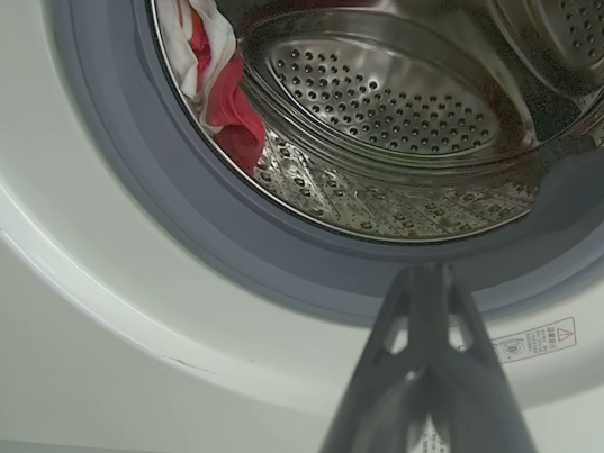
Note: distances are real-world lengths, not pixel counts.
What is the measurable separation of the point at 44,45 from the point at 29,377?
252mm

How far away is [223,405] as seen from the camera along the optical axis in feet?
1.387

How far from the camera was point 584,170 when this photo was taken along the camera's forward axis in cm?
33.0

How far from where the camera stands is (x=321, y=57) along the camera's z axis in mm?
683

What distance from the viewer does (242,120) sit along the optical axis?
1.337 feet

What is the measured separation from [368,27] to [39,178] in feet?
1.344

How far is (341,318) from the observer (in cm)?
37.3

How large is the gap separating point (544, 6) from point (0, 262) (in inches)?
21.46

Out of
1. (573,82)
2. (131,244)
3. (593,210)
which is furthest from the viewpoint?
(573,82)

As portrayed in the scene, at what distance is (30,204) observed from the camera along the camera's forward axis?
0.379 metres

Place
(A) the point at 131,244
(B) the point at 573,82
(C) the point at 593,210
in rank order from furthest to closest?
(B) the point at 573,82 > (A) the point at 131,244 > (C) the point at 593,210

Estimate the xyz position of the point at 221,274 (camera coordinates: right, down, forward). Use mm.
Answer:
(-51, 32, 383)

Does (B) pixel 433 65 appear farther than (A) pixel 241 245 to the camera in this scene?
Yes

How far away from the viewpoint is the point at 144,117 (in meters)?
0.349

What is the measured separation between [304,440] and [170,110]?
25.6 cm

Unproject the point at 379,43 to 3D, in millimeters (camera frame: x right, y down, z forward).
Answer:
(90, -214, 652)

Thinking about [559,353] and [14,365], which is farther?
[14,365]

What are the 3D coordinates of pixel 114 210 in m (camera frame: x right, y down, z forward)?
(-0.111, -0.009, 0.371)

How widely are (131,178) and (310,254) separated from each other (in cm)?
11.9

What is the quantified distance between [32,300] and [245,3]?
0.425m

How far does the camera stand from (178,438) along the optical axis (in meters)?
0.463

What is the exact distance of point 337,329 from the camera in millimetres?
386

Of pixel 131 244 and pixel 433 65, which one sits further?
pixel 433 65
